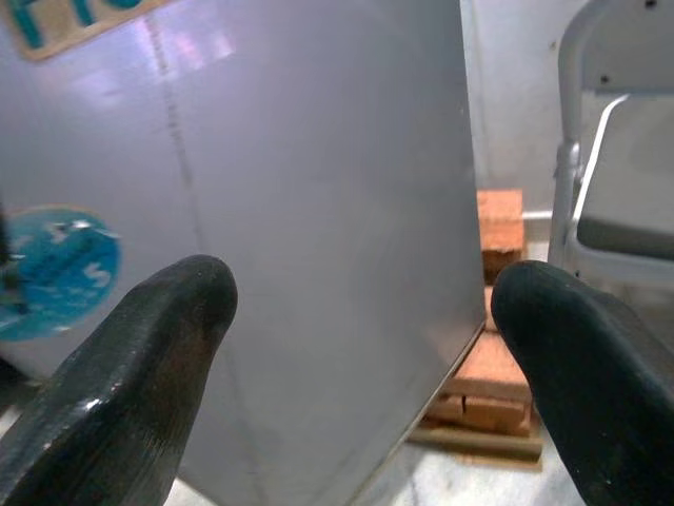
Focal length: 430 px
Q: What's the camera's distance to the spot at pixel (305, 113)? Answer in mm. A rough figure will do.
A: 395
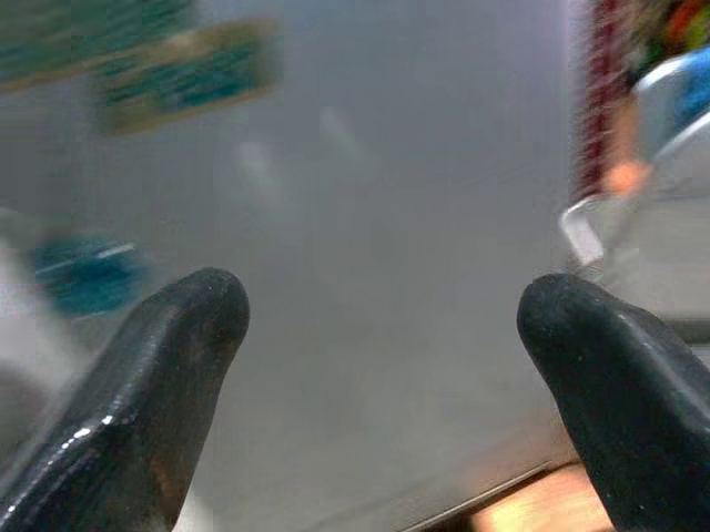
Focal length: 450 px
Q: What's the camera's distance to the spot at pixel (607, 384)? Answer in mm. A rough figure will do.
A: 72
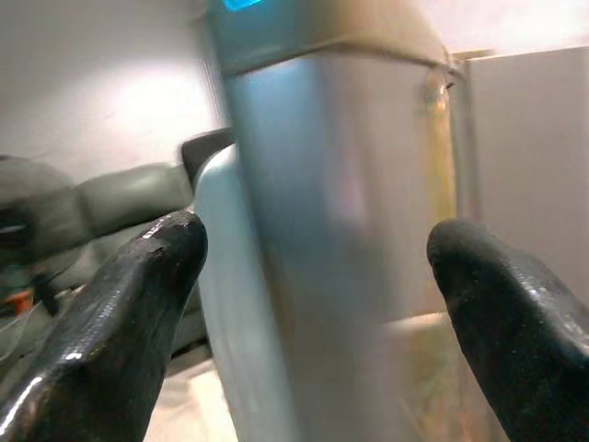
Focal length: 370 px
Q: What's the camera's distance to the spot at pixel (491, 356)? Answer in mm. A rough figure will do.
A: 74
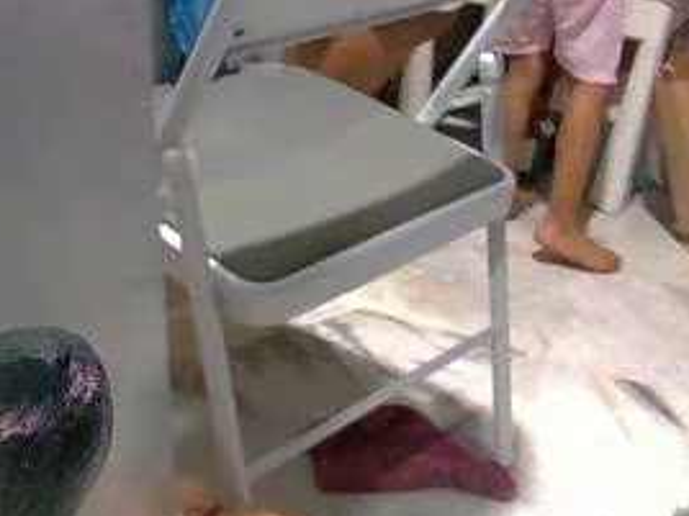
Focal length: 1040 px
Q: What's the camera's distance to the spot at pixel (505, 340)? Answer in mm. A rough figure will do.
A: 1277
